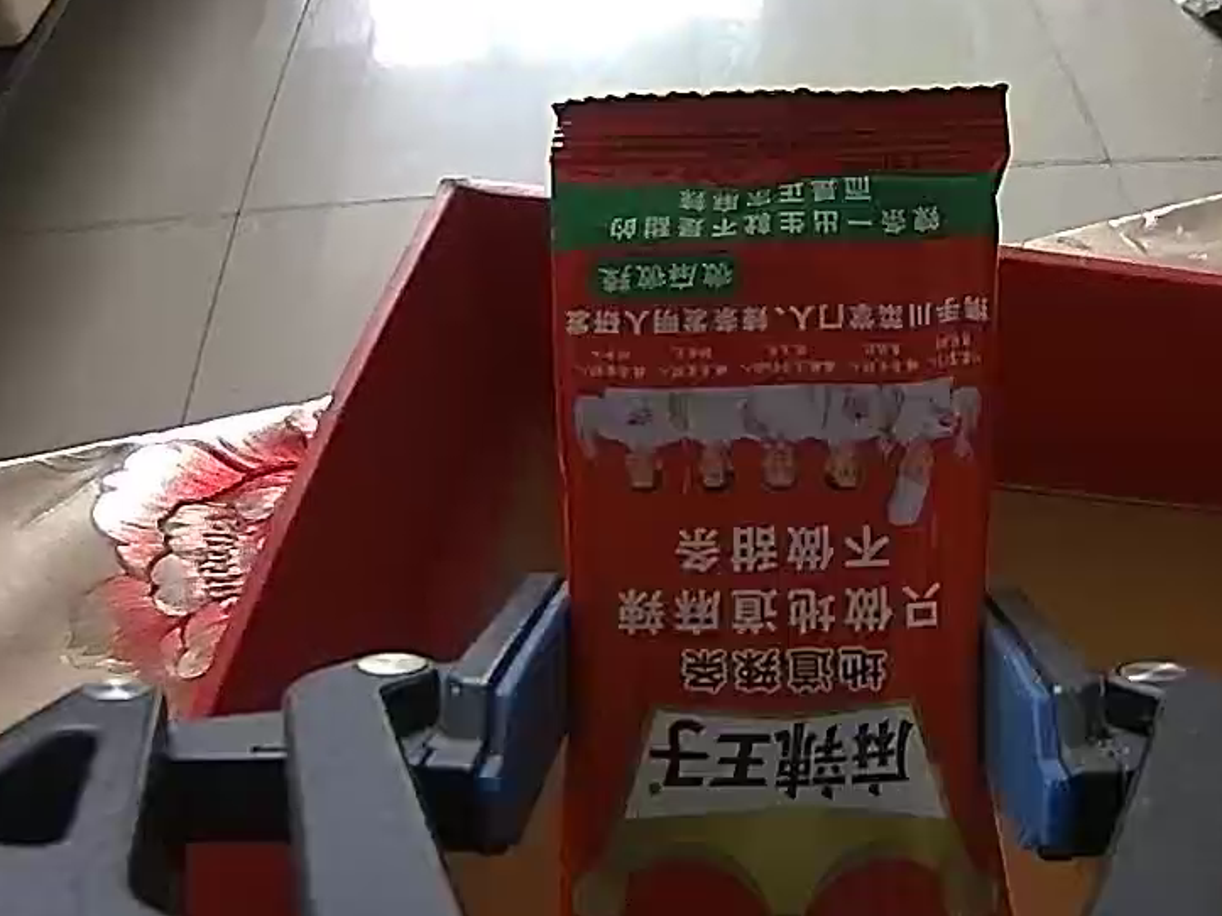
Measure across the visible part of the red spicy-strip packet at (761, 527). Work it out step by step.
Physical size: about 4.8 cm
Edges: (565, 527), (989, 527)
Size in pixels = 989 - 565 = 424 px
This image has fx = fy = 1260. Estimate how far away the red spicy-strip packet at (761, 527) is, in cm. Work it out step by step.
Depth = focal length * physical size / size in pixels = 1260 * 4.8 / 424 = 14.3 cm
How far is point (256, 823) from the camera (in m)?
0.089
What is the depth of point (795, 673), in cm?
13.5
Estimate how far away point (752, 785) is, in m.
0.132
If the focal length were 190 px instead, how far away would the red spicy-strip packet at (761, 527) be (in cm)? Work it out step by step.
Depth = focal length * physical size / size in pixels = 190 * 4.8 / 424 = 2.2 cm
